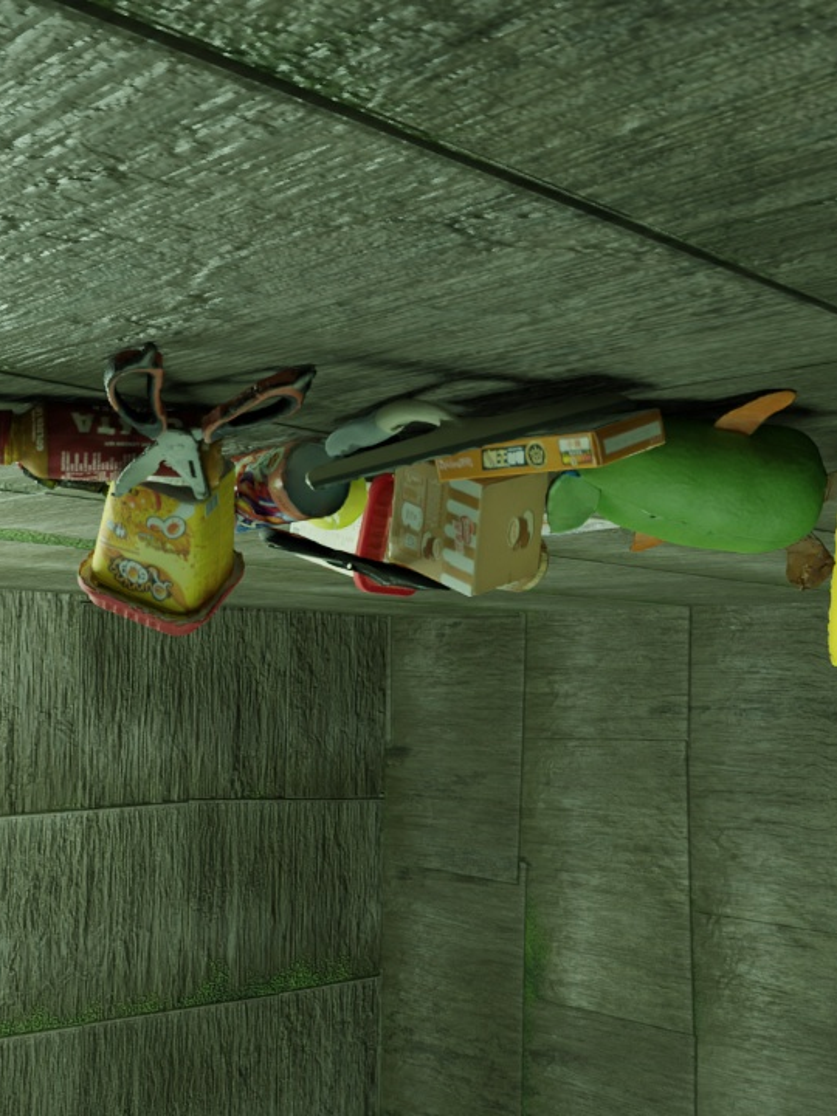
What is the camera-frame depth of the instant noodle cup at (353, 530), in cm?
140.5
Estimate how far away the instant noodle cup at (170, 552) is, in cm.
114.0
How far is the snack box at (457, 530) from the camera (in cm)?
110.8
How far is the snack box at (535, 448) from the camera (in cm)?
99.2
